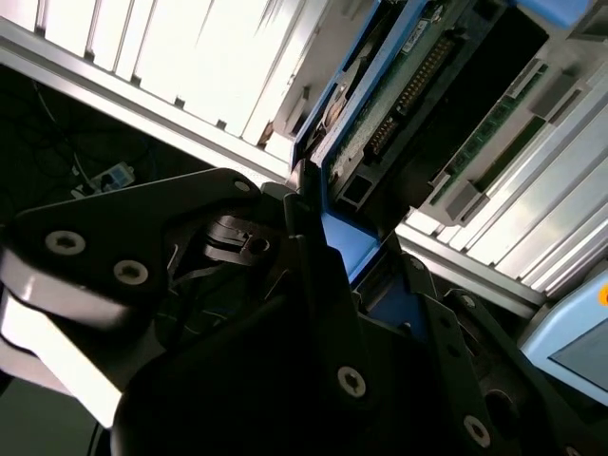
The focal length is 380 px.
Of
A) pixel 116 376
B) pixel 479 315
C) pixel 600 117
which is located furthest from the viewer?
pixel 600 117

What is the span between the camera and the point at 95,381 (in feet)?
0.207

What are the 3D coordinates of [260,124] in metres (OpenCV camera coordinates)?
(-0.038, -0.090, 0.335)

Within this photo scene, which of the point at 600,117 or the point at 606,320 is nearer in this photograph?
the point at 600,117

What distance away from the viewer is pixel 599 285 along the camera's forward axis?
374mm

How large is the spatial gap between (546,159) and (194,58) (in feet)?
1.070

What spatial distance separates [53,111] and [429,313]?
1.359 m

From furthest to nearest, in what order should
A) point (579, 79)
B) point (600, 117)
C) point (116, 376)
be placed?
point (600, 117) > point (579, 79) > point (116, 376)

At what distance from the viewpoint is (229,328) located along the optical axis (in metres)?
0.074

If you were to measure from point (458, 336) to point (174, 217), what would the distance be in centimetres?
7.5

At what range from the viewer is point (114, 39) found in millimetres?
301

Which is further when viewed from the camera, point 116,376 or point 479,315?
point 479,315

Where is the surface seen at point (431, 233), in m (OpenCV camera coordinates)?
(0.134, 0.007, 0.391)

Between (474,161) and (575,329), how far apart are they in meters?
0.233

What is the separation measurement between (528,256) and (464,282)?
0.236 feet

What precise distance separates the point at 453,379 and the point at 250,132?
0.296 m

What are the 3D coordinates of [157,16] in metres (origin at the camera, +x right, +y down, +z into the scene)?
(-0.114, -0.164, 0.292)

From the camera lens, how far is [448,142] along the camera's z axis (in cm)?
11.5

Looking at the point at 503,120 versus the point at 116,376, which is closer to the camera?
the point at 116,376

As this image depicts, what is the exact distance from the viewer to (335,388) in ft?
0.206

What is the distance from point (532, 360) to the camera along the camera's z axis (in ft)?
1.418

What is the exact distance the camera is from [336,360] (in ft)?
0.223

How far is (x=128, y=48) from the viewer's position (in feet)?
0.998
